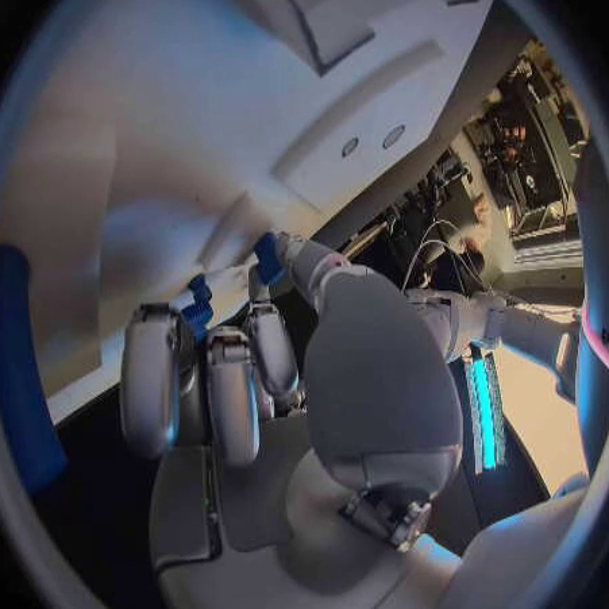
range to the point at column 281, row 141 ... 73 millimeters
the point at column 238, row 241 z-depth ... 112 millimeters
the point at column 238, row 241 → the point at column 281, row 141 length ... 58 millimeters
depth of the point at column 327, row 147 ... 86 millimeters
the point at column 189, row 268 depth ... 107 millimeters
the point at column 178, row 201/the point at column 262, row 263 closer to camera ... the point at column 178, row 201
